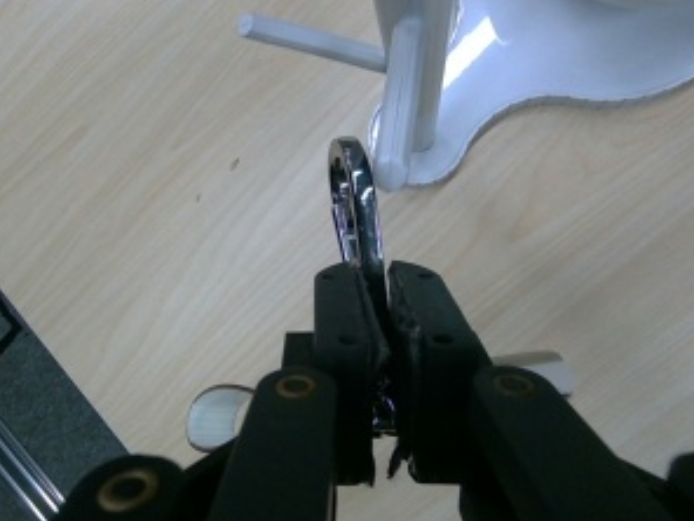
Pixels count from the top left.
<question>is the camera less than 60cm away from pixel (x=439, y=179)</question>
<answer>Yes</answer>
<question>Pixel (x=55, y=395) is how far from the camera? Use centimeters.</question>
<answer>111.0cm</answer>
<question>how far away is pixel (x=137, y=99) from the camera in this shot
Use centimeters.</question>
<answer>34.0cm</answer>
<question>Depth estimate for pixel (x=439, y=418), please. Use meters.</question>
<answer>0.078m</answer>
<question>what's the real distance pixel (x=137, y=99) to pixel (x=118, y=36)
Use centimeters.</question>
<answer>4.6cm</answer>
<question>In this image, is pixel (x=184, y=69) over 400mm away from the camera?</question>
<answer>No</answer>
